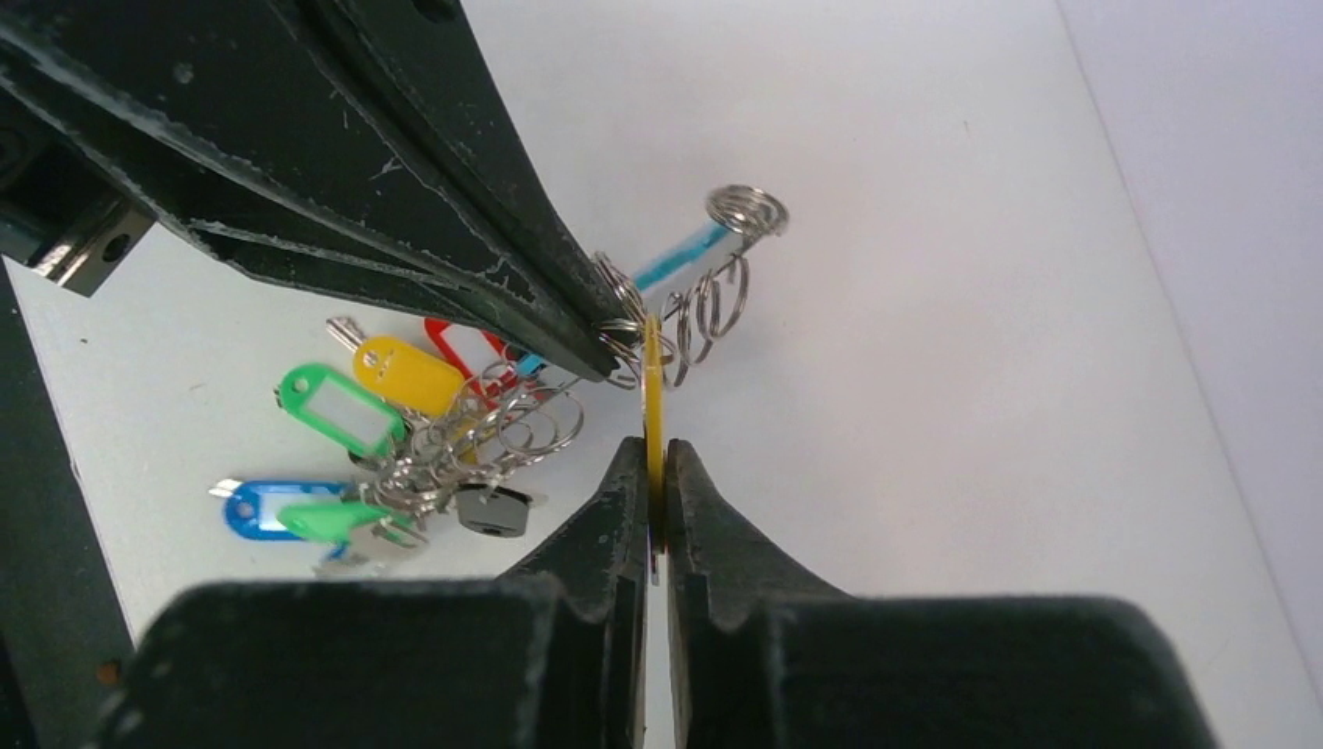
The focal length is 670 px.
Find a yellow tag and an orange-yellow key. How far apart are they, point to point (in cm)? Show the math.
Yellow tag: pixel (654, 437), depth ≈ 13.0 cm
Orange-yellow key: pixel (401, 373), depth ≈ 26.5 cm
Gap across the image ≈ 10.4 cm
Depth gap = 26.5 - 13.0 = 13.5 cm
Total distance = √(gap across the image² + depth gap²) = √(10.4² + 13.5²) = 17.0 cm
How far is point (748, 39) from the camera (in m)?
0.39
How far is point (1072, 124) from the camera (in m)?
0.53
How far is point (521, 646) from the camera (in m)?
0.03
